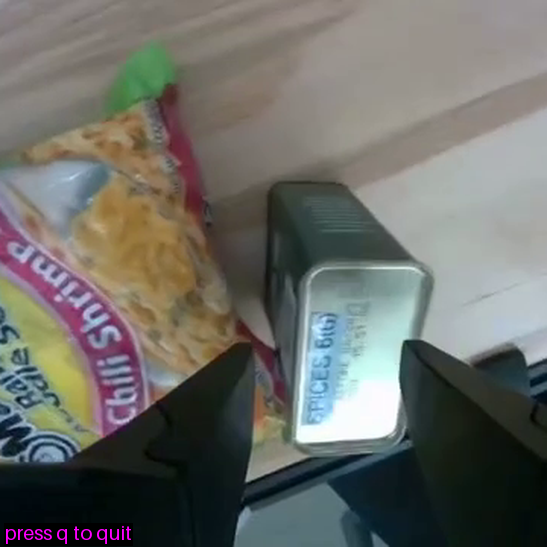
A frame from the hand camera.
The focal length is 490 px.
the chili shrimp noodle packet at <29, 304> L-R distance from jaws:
Left: 3.5 inches
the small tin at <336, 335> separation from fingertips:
0.6 inches
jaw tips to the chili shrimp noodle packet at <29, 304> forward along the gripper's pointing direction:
1.5 inches
